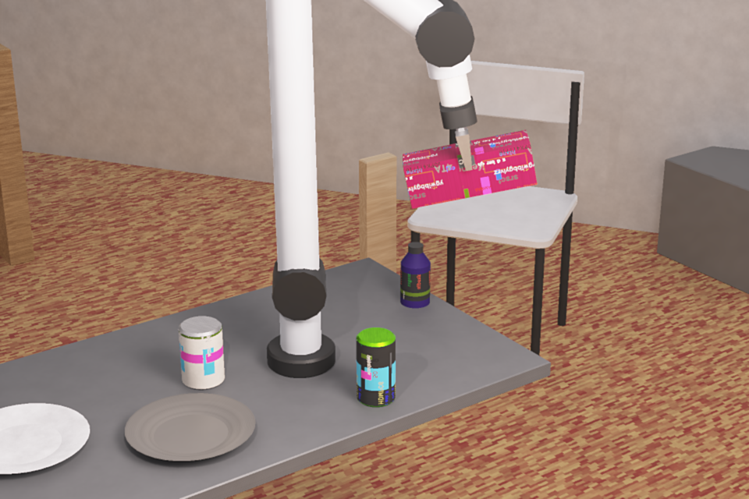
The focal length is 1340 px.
Length of the straight line joining point (371, 359) and the bottle at pixel (415, 277)?
1.3 feet.
Find the distance between the plate at pixel (189, 426) and point (45, 404).
0.8 feet.
What's the camera's distance to the bottle at pixel (415, 277)?
8.5 feet.
What distance is the can at pixel (201, 352) from the camera at?
7.5 feet.
Is the distance from the camera to point (705, 167) greater than the distance to the plate at pixel (189, 426)? Yes or no?
Yes.
